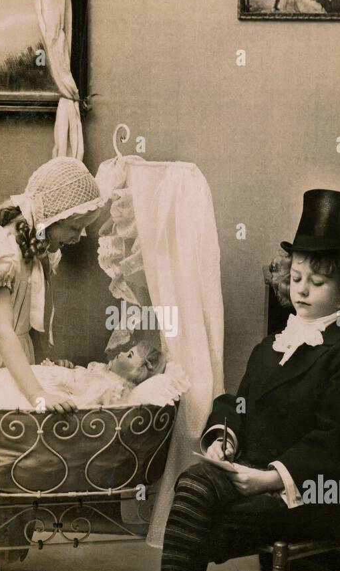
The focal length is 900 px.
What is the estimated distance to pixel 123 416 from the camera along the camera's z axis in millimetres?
2301

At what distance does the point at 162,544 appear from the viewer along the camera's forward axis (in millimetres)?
2463

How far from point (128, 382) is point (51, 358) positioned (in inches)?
11.1

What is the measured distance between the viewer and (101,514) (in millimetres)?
2468

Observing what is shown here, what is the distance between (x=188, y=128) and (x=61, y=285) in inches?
23.4

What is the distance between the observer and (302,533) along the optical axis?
7.64 feet

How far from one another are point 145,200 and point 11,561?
1120 mm

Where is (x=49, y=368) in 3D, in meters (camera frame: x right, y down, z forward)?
(-0.33, 0.23, 2.48)

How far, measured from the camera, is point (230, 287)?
2.77 m

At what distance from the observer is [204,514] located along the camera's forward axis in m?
2.23

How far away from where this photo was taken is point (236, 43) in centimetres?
267

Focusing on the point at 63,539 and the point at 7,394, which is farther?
the point at 63,539

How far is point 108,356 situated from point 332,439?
2.39 feet

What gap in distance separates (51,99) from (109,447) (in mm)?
1055

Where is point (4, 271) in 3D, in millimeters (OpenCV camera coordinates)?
(-447, -39, 2424)

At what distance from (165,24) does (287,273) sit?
0.81 m

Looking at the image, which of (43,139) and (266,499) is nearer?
(266,499)

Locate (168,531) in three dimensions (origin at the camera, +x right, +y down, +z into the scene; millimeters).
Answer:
(-3, 619, 2230)

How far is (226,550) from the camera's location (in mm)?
2287

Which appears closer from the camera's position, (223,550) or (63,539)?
(223,550)

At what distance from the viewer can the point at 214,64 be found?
2681 millimetres
